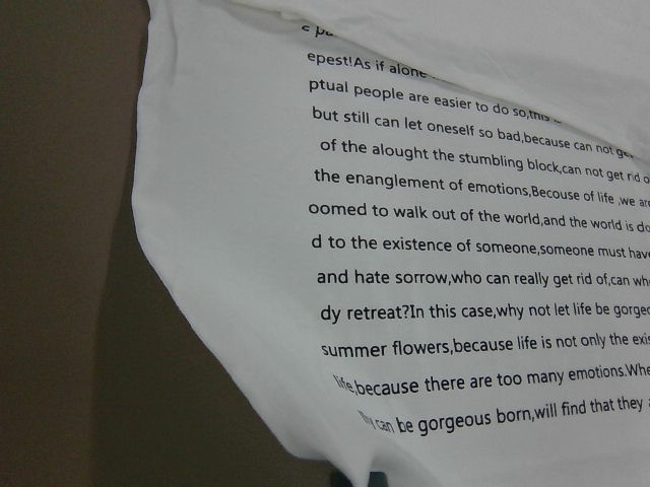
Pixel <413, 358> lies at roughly 0.292 metres from the camera.
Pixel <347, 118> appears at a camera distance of 0.325 metres.
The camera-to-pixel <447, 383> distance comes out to 0.295 metres.
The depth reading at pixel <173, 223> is 0.271 metres.
